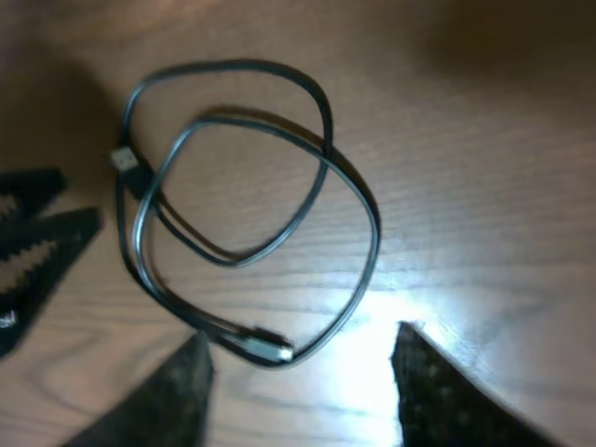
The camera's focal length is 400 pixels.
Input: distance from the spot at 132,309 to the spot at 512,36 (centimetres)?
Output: It comes to 26.8 cm.
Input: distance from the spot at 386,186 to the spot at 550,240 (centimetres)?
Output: It comes to 7.7 cm.
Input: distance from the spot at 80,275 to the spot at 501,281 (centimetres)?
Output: It comes to 26.8 cm.
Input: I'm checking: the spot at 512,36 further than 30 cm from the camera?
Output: no
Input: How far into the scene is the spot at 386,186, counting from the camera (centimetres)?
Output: I'd say 20.1 cm.
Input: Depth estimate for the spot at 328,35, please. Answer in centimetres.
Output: It's about 19.4 cm away.
